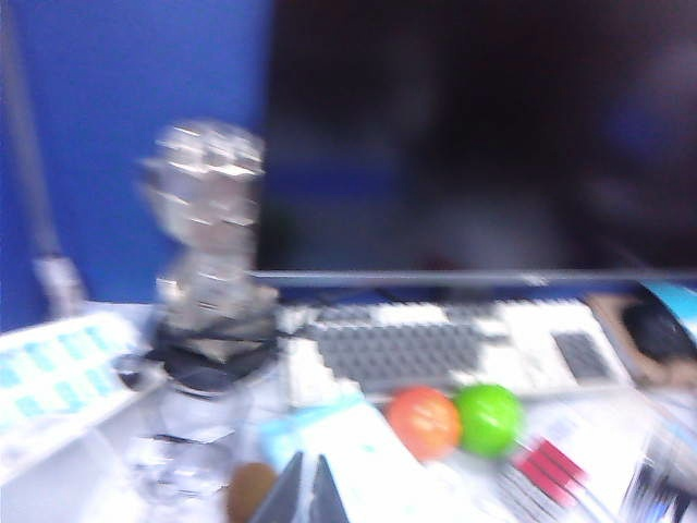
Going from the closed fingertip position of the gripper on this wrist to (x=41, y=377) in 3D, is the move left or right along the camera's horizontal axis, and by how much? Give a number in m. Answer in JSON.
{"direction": "left", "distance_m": 0.240}

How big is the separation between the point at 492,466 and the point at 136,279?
1.603 ft

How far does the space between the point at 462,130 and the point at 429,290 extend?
0.320 meters

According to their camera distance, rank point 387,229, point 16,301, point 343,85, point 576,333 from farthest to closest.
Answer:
point 576,333, point 16,301, point 387,229, point 343,85

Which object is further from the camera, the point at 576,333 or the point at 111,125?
the point at 576,333

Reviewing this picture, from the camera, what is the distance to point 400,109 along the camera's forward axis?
0.385m

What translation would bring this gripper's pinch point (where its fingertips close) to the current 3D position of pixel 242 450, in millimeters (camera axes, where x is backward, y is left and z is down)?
(-417, 110, 156)

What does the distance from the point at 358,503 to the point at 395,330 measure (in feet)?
0.749

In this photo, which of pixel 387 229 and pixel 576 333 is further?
pixel 576 333

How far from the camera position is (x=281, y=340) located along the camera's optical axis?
602 millimetres

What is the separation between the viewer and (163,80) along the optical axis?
493 mm

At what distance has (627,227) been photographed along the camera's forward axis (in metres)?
0.515

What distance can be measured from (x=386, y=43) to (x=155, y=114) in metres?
0.280

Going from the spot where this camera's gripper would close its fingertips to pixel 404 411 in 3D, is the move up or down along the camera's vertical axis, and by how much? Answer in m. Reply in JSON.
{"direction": "down", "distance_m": 0.116}

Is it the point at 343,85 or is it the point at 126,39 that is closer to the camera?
the point at 343,85

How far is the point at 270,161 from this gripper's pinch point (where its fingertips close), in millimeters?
328

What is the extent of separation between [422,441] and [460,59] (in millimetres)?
357

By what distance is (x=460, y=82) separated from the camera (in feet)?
1.248

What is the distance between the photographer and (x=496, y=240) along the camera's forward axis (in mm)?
490

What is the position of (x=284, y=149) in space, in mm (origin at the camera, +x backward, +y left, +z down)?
(-391, 58, -89)

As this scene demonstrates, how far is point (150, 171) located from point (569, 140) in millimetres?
389

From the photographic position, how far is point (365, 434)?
50.7cm

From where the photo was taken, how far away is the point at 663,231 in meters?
0.531

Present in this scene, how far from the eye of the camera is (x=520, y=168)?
0.439 m

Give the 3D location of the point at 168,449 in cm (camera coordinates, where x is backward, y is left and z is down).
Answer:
(-50.2, 19.1, 18.8)

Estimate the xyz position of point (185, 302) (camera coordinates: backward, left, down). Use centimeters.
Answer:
(-53.4, 18.5, 4.3)

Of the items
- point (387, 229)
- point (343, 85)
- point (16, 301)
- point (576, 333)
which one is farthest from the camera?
point (576, 333)
